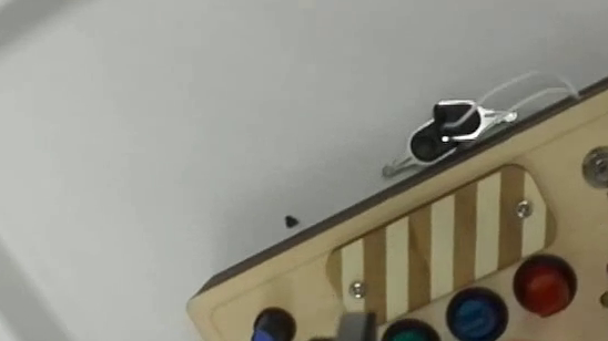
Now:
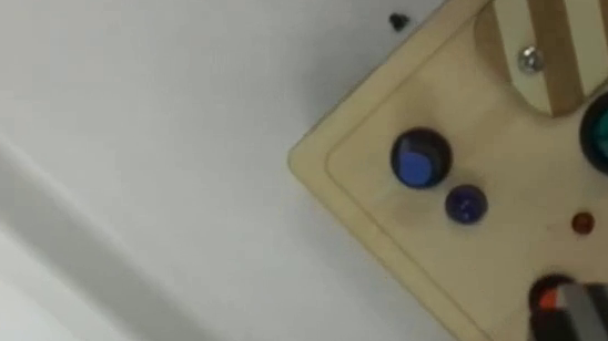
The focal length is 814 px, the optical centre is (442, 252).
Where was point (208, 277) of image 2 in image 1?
out of view
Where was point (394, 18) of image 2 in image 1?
[288, 218]
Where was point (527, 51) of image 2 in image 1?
[356, 284]
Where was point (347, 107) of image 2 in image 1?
[234, 283]
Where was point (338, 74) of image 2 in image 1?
[243, 242]
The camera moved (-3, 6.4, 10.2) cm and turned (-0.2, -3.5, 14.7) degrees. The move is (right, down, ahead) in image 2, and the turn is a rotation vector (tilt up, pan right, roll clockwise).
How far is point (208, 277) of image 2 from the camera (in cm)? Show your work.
In image 1: out of view, so can't triangulate
Estimated depth: about 25.6 cm
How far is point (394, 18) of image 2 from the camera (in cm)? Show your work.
In image 1: (288, 218)
Lens distortion: small
Corrected for the turn = (288, 218) rotated by (0.2, 3.5, -14.7) degrees = (335, 249)
Parallax in y = 249 - 18 = 231 px
Pixels from centre = 249 - 252 = -3 px
Depth = (focal length * move down - pixels from centre * move ahead) / parallax = (814 * 6.4 - (-3) * 10.2) / 231 = (5209.6 - (-30.6)) / 231 = 5240.2 / 231 = 22.7 cm
